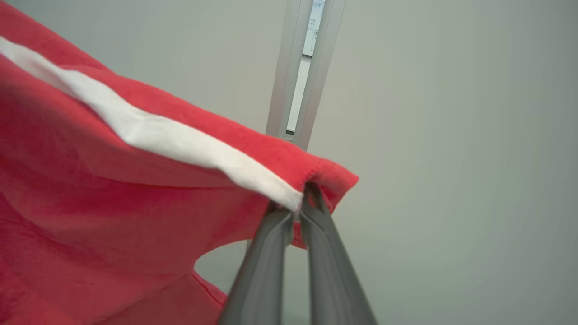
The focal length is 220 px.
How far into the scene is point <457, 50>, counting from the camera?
About 33.6 cm.

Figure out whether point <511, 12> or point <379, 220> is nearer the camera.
Point <511, 12>.

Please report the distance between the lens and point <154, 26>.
About 39.8 cm.

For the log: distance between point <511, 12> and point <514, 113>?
About 15.2 cm.

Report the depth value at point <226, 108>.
About 42.9 cm.

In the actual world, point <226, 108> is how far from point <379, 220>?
About 38.2 cm.

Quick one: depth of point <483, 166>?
About 38.8 cm.

